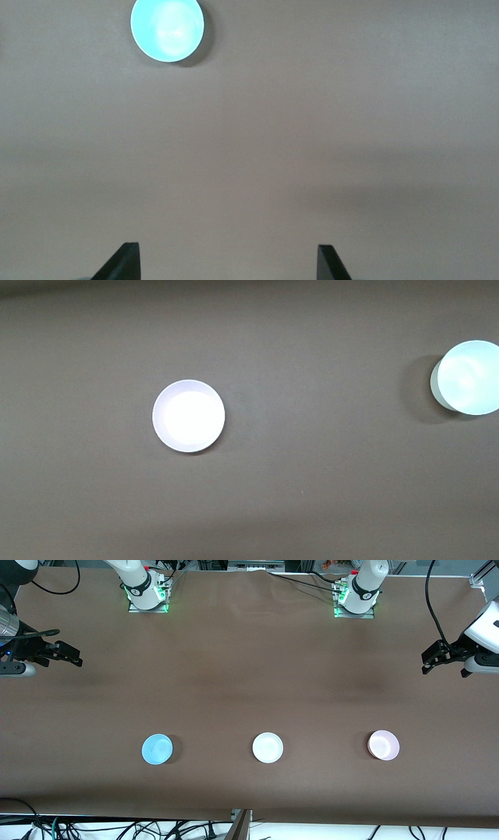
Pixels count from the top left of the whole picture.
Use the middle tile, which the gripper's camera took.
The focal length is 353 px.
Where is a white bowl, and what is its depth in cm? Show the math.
Location: (468, 378)
Edge pixels: (464, 342), (464, 413)
Size in the image = 413 − 342 = 71 px
True size ≈ 11.4 cm
Depth = focal length × true size / size in the image = 353 × 11.4 / 71 = 56.7 cm
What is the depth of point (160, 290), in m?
0.62
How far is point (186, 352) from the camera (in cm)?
62.0
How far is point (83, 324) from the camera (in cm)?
63.2
